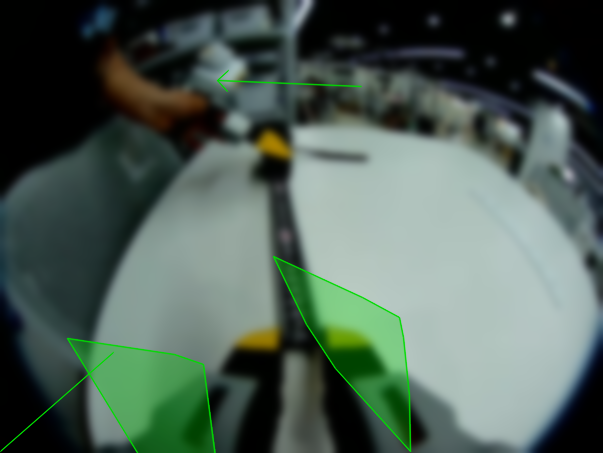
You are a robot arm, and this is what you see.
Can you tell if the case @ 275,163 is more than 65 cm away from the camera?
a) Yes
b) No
b
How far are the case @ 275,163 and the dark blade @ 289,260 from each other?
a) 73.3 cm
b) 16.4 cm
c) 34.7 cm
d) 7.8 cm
b
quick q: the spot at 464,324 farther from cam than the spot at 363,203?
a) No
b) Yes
a
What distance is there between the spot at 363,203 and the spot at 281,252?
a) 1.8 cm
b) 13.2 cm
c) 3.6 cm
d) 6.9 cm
b
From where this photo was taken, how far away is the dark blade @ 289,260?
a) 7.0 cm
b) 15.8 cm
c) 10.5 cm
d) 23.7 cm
b
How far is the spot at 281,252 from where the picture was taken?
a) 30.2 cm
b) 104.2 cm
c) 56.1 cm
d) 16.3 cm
d
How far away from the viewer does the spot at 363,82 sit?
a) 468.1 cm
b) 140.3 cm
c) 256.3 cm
a
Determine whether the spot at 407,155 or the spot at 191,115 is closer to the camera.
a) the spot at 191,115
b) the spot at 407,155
a
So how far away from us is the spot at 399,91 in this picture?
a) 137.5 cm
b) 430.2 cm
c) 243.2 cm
b
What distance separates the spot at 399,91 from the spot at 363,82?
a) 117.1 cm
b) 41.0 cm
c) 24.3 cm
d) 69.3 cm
a
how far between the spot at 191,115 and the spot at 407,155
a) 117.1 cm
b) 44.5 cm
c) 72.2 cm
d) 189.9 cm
b
